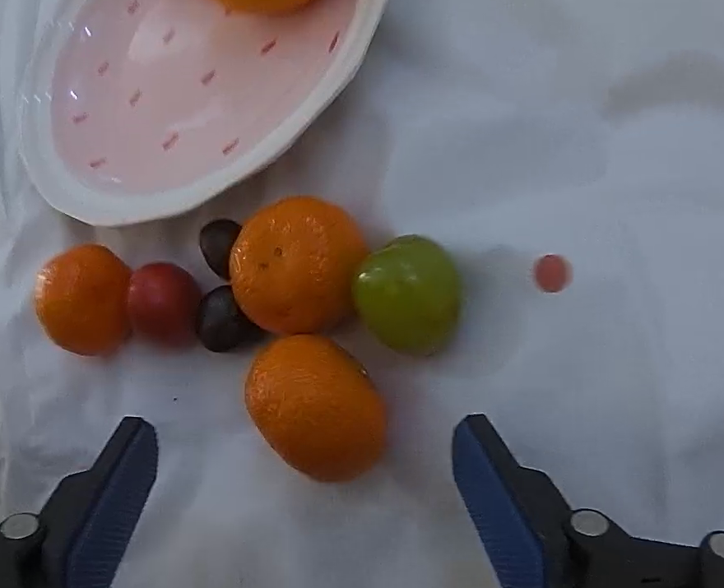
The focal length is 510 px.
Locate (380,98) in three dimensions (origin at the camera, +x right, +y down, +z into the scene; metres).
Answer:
(0.007, -0.067, 0.165)

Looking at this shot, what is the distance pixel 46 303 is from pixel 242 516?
11.1 centimetres

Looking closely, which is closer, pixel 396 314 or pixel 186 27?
pixel 396 314

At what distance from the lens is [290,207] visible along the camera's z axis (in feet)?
0.494

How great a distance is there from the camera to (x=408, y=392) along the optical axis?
0.480 feet

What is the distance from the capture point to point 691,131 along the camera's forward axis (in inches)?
4.99

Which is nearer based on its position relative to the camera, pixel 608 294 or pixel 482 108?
pixel 608 294

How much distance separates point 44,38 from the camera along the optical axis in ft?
0.702

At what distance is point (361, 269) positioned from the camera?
140 mm

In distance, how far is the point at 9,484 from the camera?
190mm

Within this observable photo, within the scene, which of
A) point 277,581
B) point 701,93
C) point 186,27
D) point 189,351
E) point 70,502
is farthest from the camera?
point 186,27

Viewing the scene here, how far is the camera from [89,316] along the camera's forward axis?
170 millimetres

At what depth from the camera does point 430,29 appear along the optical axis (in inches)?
6.37

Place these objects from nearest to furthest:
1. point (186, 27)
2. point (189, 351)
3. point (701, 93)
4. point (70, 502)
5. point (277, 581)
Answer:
point (70, 502) < point (701, 93) < point (277, 581) < point (189, 351) < point (186, 27)

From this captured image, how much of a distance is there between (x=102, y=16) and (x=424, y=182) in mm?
211

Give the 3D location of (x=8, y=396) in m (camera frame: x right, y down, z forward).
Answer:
(-0.168, 0.050, 0.197)

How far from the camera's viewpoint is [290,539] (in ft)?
0.493

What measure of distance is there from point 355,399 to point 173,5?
217mm

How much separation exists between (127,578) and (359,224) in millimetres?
165

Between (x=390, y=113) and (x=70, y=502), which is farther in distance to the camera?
(x=390, y=113)

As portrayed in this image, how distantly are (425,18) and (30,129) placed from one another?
195 millimetres

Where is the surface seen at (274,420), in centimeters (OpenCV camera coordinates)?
(-2.3, 3.4, 13.3)
